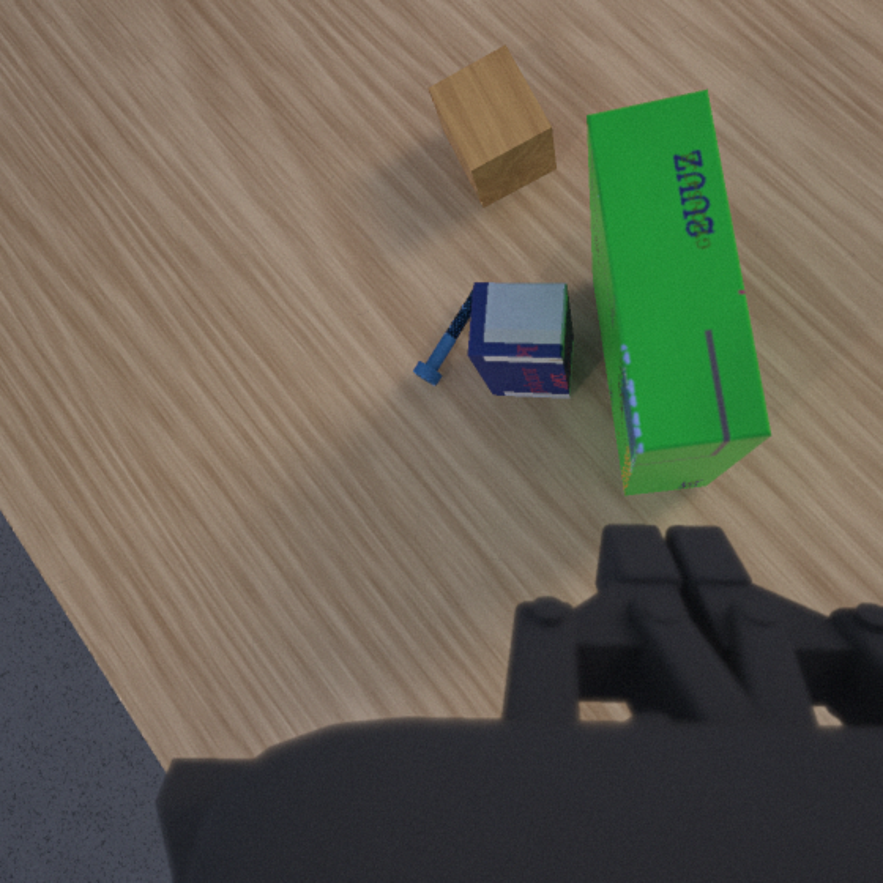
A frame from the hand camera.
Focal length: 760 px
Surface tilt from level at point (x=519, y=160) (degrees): 90
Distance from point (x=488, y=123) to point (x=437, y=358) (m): 0.09
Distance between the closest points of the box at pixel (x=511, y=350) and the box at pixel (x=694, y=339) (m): 0.01
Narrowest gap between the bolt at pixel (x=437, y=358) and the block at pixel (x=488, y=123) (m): 0.04
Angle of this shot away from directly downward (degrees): 15
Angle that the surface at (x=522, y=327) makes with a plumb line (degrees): 90
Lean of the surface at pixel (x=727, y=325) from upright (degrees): 90
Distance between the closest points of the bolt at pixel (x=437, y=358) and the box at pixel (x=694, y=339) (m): 0.04
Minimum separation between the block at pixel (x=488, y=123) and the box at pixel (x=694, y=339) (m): 0.05
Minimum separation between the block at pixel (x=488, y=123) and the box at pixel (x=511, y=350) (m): 0.06
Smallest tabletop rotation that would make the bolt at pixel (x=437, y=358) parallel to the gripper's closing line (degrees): 58
